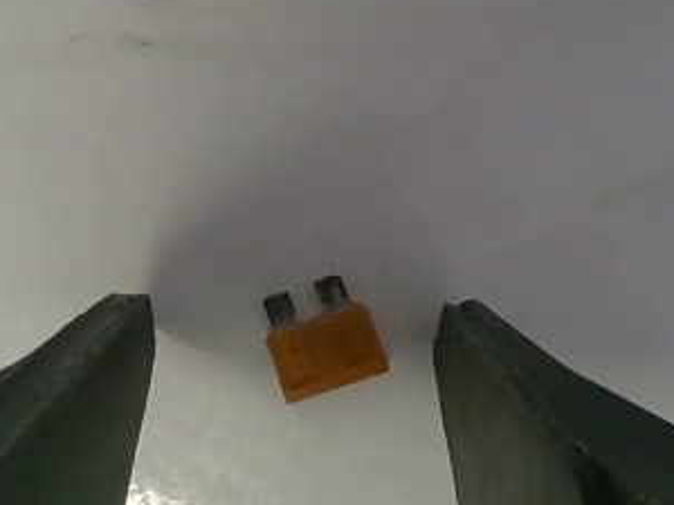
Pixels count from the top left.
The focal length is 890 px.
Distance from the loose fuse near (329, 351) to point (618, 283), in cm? Roughly 5.0 cm.
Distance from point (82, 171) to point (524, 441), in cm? Roughly 8.7 cm.
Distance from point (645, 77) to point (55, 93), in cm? Roughly 9.5 cm.
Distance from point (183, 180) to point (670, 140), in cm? Roughly 7.9 cm.
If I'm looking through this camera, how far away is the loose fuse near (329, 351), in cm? Approximately 15.3 cm.
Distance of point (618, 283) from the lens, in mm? Roughly 148 mm.
